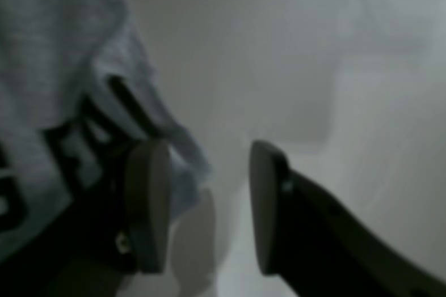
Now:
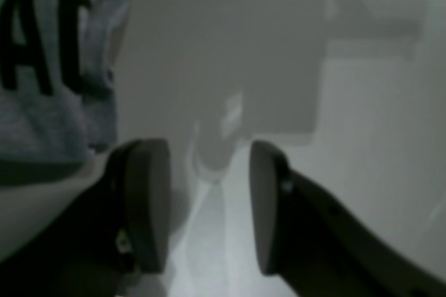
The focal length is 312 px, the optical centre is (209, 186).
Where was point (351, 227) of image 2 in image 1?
on the gripper
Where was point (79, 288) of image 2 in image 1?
on the gripper
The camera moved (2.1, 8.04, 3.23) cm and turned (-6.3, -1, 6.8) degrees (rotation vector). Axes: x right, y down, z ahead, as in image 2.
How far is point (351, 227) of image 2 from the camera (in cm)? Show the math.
Same point in image 1: it moves with the camera, so can't triangulate
Depth: about 7.0 cm
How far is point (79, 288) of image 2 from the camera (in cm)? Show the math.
Same point in image 1: it moves with the camera, so can't triangulate
Depth: about 7.0 cm
